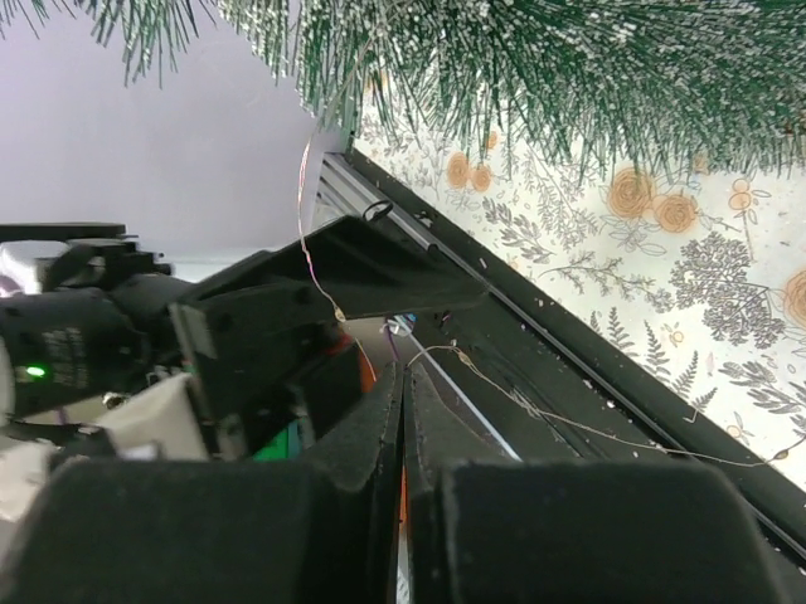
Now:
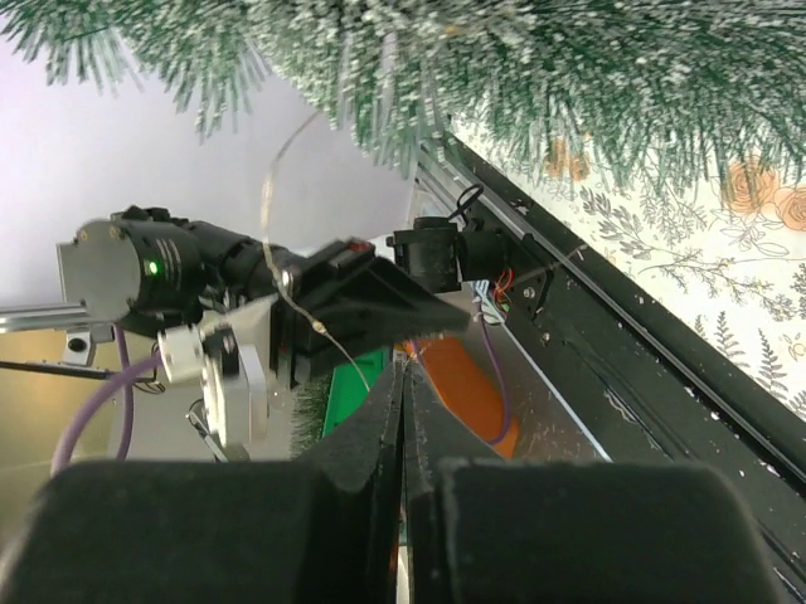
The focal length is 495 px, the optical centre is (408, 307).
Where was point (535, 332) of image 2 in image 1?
[443, 339]
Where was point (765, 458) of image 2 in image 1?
[653, 438]
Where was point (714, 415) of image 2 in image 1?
[610, 404]
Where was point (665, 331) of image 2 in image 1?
[564, 329]
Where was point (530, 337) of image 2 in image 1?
[437, 345]
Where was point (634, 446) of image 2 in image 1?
[539, 440]
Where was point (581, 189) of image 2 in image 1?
[483, 199]
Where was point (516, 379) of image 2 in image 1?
hidden
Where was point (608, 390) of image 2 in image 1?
[514, 390]
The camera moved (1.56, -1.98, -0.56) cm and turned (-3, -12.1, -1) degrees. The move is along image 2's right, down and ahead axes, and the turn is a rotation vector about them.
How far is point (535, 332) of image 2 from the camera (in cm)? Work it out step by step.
Same point in image 1: (443, 339)
Lens distortion: small
Corrected for the turn = (443, 339) rotated by (3, 12.1, 1) degrees = (551, 315)
Parallax in y = 315 − 332 = -17 px
Pixels from centre = 315 − 307 = 8 px
Depth = (focal length × move down − pixels from centre × move ahead) / parallax = (495 × (-1.98) − 8 × (-0.56)) / (-17) = (-980.1 − (-4.48)) / (-17) = -975.62 / (-17) = 57.4 cm
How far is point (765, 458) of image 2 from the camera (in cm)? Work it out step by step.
Same point in image 1: (653, 438)
Lens distortion: small
Corrected for the turn = (653, 438) rotated by (3, 12.1, 1) degrees = (793, 433)
Parallax in x = 793 − 765 = 28 px
Pixels from centre = 793 − 408 = 385 px
Depth = (focal length × move right − pixels from centre × move ahead) / parallax = (495 × 1.56 − 385 × (-0.56)) / 28 = (772.2 − (-215.6)) / 28 = 987.8 / 28 = 35.3 cm
